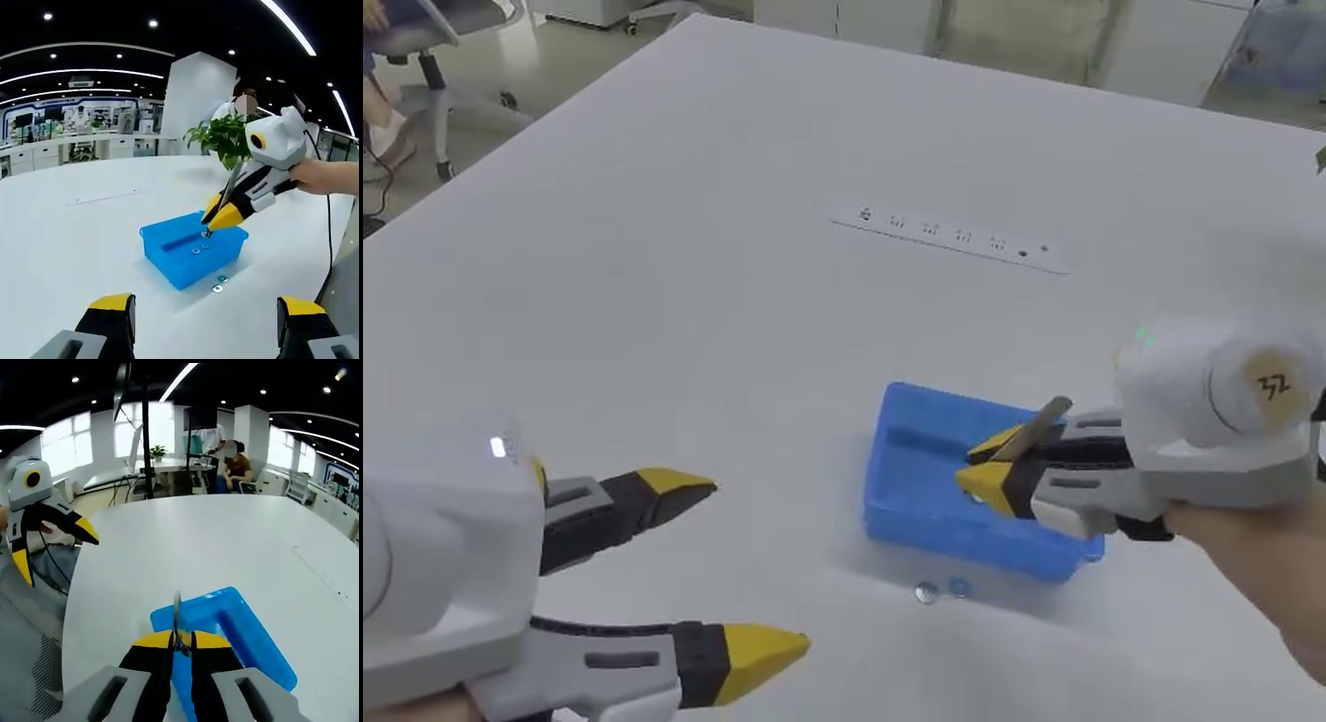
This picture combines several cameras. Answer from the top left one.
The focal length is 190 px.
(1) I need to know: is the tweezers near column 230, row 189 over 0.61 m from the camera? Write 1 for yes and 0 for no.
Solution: 0
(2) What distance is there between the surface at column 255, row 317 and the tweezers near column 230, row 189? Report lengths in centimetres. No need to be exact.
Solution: 19 cm
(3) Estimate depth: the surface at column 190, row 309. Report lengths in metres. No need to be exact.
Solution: 0.21 m
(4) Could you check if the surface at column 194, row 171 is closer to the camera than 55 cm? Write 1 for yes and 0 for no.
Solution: 0
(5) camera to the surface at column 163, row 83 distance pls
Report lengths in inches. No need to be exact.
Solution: 197 in
